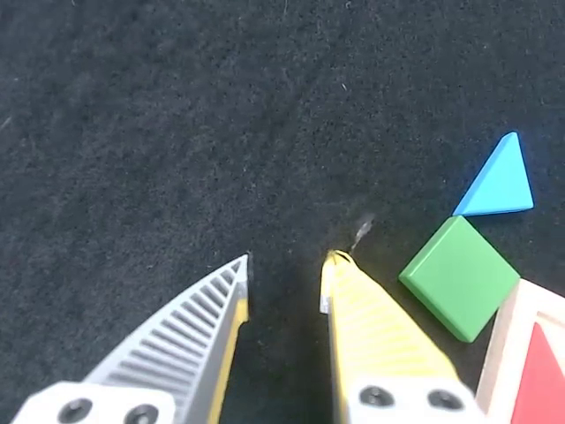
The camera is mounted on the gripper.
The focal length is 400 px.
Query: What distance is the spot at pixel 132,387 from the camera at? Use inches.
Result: 3.2 in
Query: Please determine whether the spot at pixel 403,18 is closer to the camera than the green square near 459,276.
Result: no
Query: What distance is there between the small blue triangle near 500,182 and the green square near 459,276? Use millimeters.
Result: 43 mm
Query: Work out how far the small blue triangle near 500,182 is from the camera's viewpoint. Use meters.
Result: 0.162 m
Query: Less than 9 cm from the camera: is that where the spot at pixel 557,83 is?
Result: no
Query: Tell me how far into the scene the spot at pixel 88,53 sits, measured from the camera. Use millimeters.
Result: 152 mm
